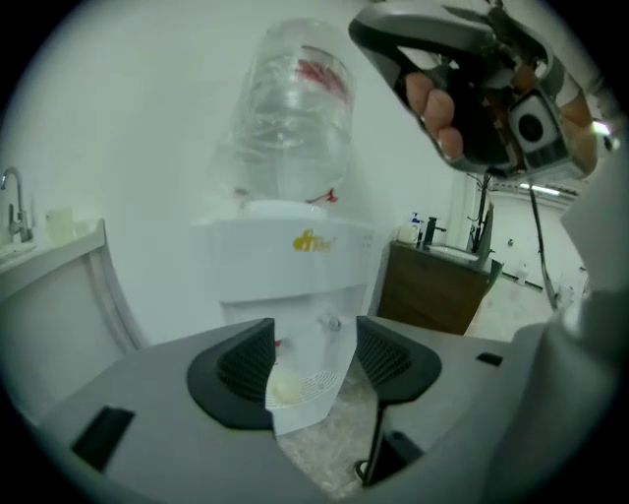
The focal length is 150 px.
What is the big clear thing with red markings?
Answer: A large water bottle
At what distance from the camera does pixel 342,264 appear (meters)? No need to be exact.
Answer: 0.23
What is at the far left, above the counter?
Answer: It is a silver faucet.
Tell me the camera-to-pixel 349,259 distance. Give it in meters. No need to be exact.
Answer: 0.24
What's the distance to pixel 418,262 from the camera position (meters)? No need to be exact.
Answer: 0.62
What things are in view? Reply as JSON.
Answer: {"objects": ["water dispenser", "water bottle", "wooden cabinet", "faucet", "counter", "gripper", "hand", "pump bottle"]}
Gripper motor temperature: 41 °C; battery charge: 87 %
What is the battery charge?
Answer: The battery charge is 87 %.
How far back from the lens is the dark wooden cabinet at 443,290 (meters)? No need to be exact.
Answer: 0.52
